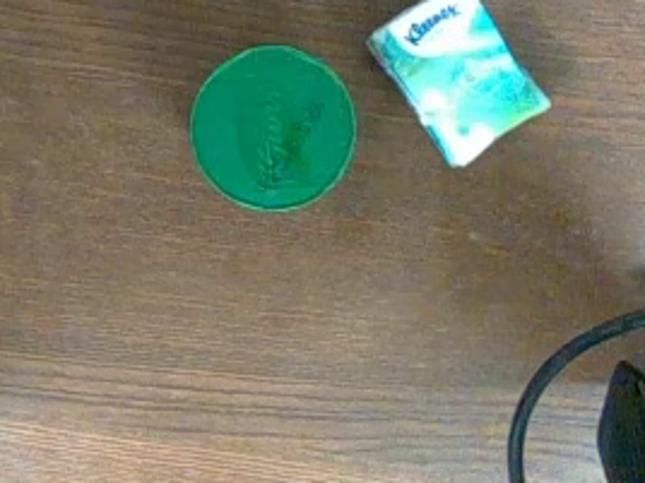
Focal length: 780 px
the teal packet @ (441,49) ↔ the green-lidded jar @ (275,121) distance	0.101 m.
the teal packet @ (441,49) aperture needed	0.050 m.
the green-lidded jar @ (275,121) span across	0.065 m.
